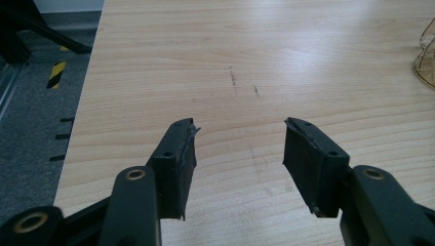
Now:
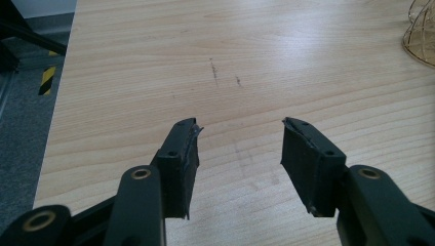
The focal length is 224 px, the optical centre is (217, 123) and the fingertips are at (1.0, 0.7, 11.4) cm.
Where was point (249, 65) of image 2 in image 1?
[267, 76]
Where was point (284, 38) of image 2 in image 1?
[301, 53]
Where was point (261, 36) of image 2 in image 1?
[278, 50]
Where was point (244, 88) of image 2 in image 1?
[261, 98]
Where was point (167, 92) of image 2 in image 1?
[188, 95]
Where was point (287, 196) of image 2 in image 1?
[300, 203]
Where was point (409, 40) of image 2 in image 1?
[420, 65]
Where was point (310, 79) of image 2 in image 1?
[324, 94]
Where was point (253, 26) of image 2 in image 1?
[272, 39]
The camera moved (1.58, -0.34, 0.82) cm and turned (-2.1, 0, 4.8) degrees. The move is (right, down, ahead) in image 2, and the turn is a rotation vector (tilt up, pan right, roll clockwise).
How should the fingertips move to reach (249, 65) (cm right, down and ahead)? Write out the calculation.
Same point in image 1: (267, 76)
Lens distortion: small
With the camera's turn undone = (267, 76) rotated by (2.1, 0, -4.8) degrees = (263, 63)
Disparity in x = 263 - 249 = 14 px
Pixels from centre = 263 - 217 = 46 px
Depth = (focal length * move right - pixels from centre * move ahead) / disparity = (224 * 1.58 - 46 * 0.82) / 14 = (353.92 - 37.72) / 14 = 316.2 / 14 = 22.6 cm
Right of the camera = (x - centre x) * depth / focal length = (249 - 217) * 22.6 / 224 = 3.2 cm
Down from the camera = (y - centre y) * depth / focal length = (65 - 123) * 22.6 / 224 = -5.9 cm
Offset = (right, down, depth) - fingertips = (3.2, -5.9, 22.6) - (1.0, 0.7, 11.4) = (2.2, -6.6, 11.2) cm
Between the fingers? no
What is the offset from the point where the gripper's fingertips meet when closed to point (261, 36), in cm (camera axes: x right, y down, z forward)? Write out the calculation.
Same point in image 1: (278, 50)
Lens distortion: small, but the parallax is too slight for a reliable depth
Depth: about 25.6 cm
Right of the camera = (x - centre x) * depth / focal length = (261 - 217) * 25.6 / 224 = 5.0 cm
Down from the camera = (y - centre y) * depth / focal length = (36 - 123) * 25.6 / 224 = -9.9 cm
Offset = (right, down, depth) - fingertips = (5.0, -9.9, 25.6) - (1.0, 0.7, 11.4) = (4.0, -10.6, 14.2) cm
Between the fingers? no
